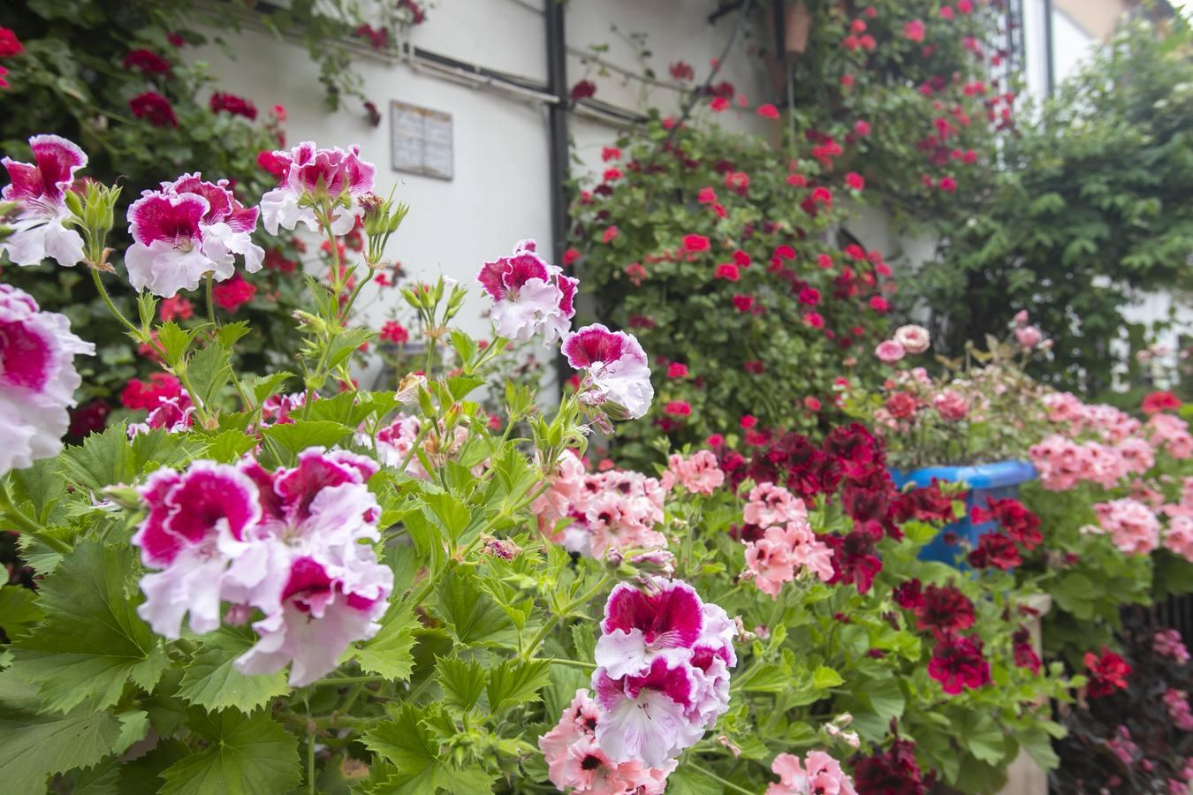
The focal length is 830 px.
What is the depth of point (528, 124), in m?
1.838
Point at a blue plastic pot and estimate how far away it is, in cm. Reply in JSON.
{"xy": [977, 495], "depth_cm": 126.8}
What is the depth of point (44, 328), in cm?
31.4
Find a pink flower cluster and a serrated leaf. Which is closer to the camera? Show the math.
Pink flower cluster: pixel (266, 556), depth ≈ 29.0 cm
Serrated leaf: pixel (88, 634), depth ≈ 38.7 cm
Compare the depths: 29.0 < 38.7
Answer: pink flower cluster
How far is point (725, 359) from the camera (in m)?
1.848
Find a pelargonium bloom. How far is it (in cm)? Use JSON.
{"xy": [661, 671], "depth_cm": 38.4}
